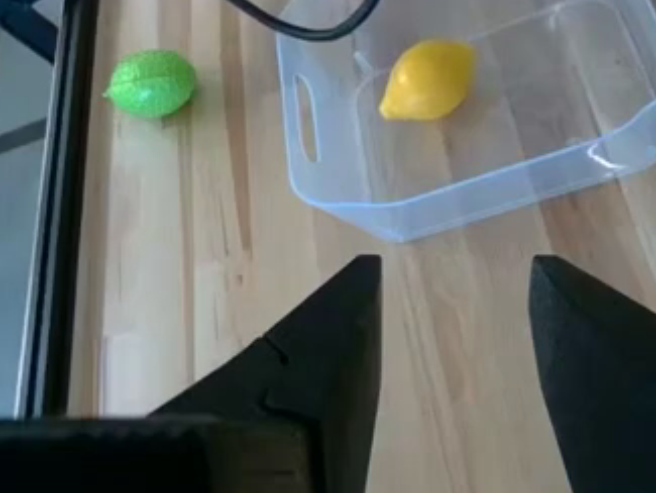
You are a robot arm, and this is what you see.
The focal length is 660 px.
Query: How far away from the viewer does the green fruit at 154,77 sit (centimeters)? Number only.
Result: 45.1
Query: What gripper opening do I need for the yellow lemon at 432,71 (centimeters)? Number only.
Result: 4.9
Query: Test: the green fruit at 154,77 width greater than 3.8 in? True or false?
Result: false
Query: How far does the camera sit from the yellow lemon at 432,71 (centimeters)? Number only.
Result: 37.9
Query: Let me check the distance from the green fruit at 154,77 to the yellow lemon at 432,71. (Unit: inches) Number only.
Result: 8.0
